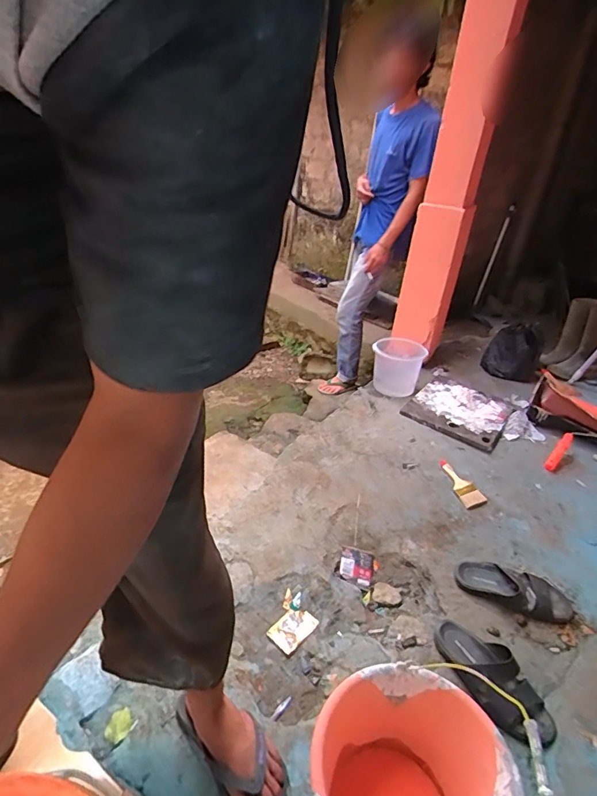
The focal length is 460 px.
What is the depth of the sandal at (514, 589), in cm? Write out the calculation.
Edge pixels: (455, 568), (575, 615)
Physical size ≈ 31.1 cm
Size in the image = sqrt((575 - 455)^2 + (615 - 568)^2) = 129 px
Distance = focal length * physical size / size in the image = 460 * 31.1 / 129 = 110.9 cm
